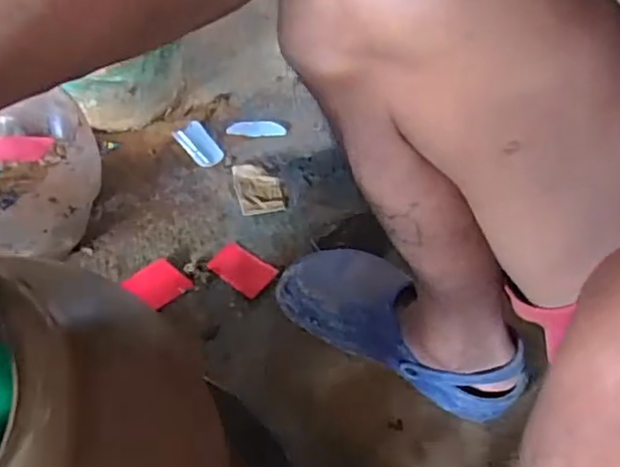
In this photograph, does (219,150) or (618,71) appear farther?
(219,150)

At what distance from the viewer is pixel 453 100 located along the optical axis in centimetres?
29.4

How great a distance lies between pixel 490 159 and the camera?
0.327m

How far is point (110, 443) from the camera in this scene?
11.18 inches

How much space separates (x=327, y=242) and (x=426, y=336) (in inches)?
8.51

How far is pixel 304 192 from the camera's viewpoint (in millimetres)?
728

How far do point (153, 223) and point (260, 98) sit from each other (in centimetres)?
25.5

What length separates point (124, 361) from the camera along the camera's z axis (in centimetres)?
31.1

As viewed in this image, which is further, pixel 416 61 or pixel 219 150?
pixel 219 150

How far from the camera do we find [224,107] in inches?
34.72

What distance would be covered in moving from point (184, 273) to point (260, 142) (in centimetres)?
21.8

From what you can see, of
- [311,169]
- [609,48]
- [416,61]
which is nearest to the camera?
[416,61]

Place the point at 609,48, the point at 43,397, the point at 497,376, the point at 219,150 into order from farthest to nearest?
the point at 219,150 > the point at 497,376 > the point at 609,48 > the point at 43,397

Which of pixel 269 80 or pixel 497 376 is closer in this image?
pixel 497 376

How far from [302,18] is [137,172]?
55.1 cm

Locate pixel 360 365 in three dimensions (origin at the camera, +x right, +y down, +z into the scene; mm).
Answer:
(53, 138, 664)

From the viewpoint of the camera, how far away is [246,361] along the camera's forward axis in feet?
2.174

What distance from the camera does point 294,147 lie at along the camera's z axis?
2.704 ft

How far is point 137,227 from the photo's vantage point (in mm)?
750

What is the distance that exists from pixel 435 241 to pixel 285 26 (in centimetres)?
16.7

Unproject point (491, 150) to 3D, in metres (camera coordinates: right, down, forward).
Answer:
(0.092, -0.042, 0.322)

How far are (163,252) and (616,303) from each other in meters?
0.623

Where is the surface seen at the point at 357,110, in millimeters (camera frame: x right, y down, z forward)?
(25, -63, 326)
